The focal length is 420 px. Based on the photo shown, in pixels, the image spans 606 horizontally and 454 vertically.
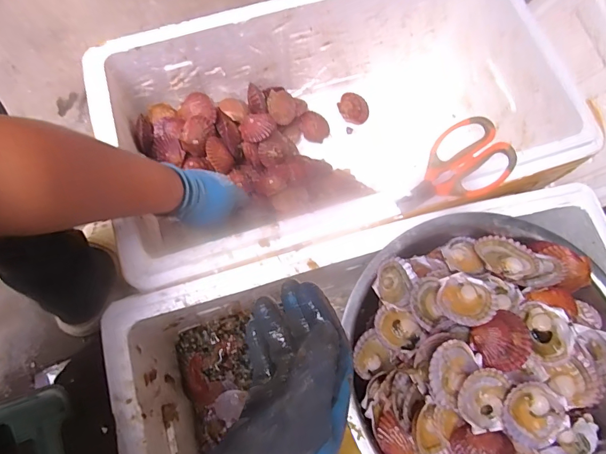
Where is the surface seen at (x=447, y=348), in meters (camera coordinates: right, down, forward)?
(0.161, 0.136, 0.465)

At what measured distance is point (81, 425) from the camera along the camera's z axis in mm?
707

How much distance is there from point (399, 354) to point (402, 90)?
1.997 ft

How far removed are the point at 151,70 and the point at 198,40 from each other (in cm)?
9.4

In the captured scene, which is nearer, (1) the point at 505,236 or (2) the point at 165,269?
(2) the point at 165,269

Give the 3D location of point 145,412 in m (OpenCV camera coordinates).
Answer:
(-0.187, 0.221, 0.495)

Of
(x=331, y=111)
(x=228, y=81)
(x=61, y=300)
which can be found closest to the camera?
(x=61, y=300)

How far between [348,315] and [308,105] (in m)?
0.509

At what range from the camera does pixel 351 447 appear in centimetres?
67.9

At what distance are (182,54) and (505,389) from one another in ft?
2.152

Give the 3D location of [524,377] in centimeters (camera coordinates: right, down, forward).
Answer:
(25.6, 17.4, 48.1)

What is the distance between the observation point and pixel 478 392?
0.464 metres

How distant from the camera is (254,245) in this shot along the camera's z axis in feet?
1.767

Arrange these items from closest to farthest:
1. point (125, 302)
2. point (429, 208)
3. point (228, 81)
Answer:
point (125, 302), point (429, 208), point (228, 81)

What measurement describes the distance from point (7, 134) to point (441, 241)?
0.499 meters

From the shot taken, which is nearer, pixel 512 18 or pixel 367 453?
pixel 367 453

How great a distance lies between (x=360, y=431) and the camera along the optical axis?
481mm

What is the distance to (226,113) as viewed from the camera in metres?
0.754

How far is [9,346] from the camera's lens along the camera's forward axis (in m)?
0.737

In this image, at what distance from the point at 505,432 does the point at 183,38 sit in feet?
2.246

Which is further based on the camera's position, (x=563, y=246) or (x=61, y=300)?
(x=61, y=300)

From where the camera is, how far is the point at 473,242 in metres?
0.581

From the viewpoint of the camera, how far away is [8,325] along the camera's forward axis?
75.3 cm
